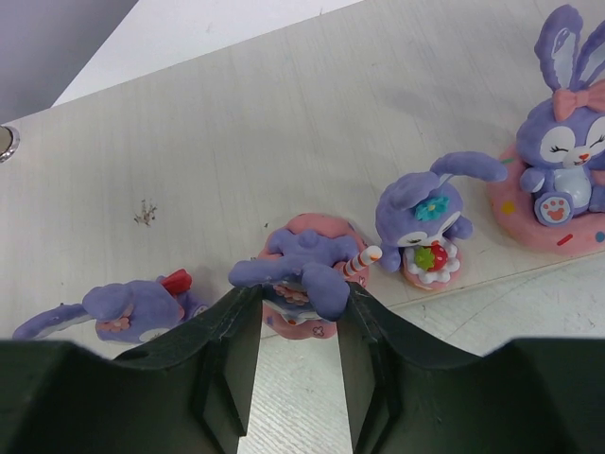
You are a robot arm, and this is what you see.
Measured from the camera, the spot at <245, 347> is 11 cm away.
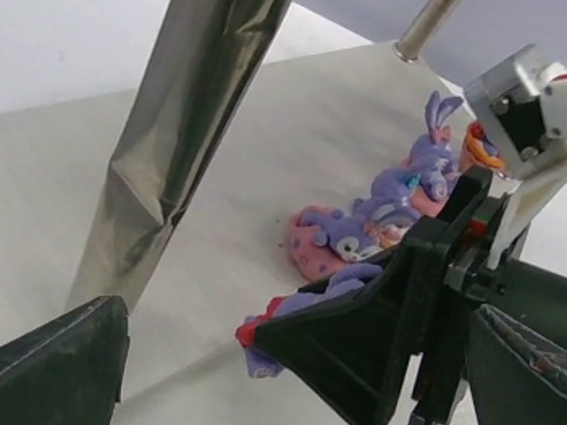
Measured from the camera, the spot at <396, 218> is 45 cm away.
